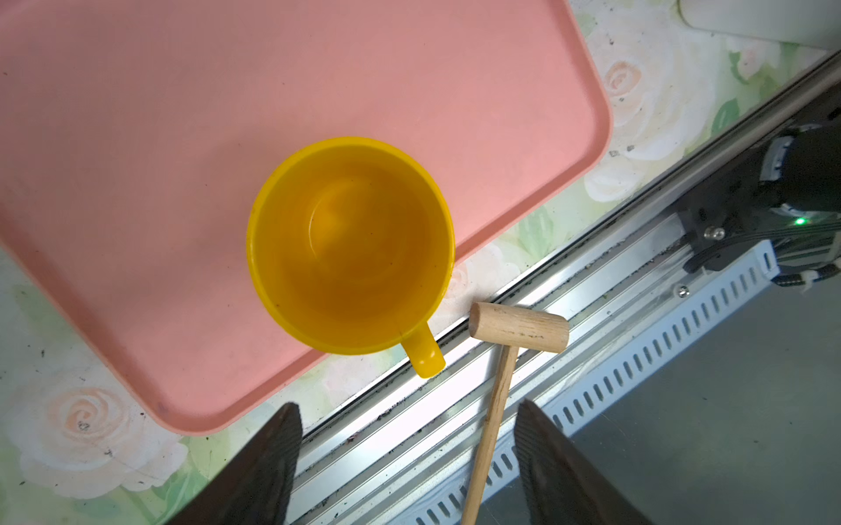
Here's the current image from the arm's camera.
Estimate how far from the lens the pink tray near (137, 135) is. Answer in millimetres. About 188 mm
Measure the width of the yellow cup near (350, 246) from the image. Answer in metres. About 0.080 m
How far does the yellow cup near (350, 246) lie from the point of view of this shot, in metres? About 0.204 m
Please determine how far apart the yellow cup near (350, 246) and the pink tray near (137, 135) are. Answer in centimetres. About 14.8 cm
